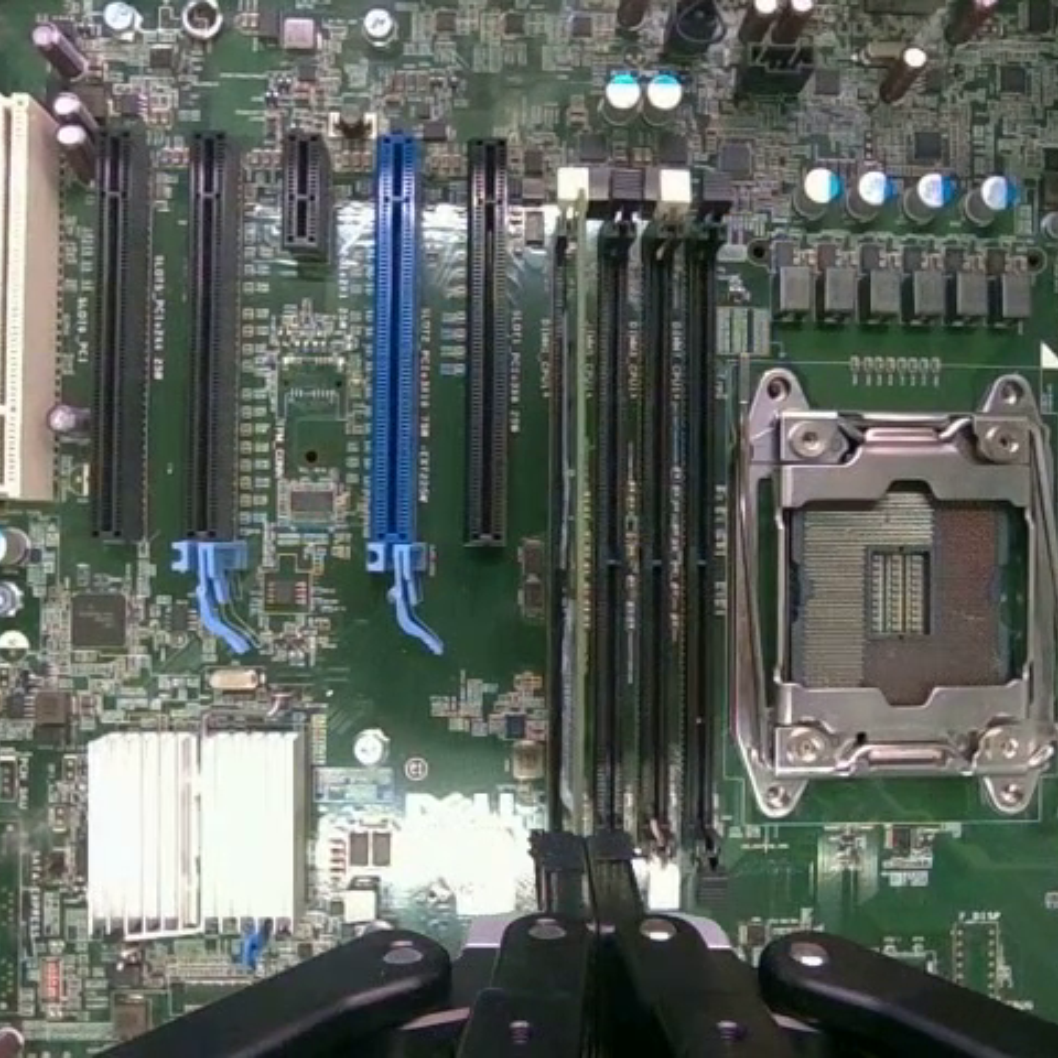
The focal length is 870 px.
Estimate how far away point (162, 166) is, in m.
0.197
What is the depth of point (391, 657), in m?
0.197
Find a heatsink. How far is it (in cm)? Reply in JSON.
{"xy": [195, 816], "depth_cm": 18.7}
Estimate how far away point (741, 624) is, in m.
0.199
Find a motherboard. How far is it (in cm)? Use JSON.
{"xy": [444, 430], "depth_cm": 19.8}
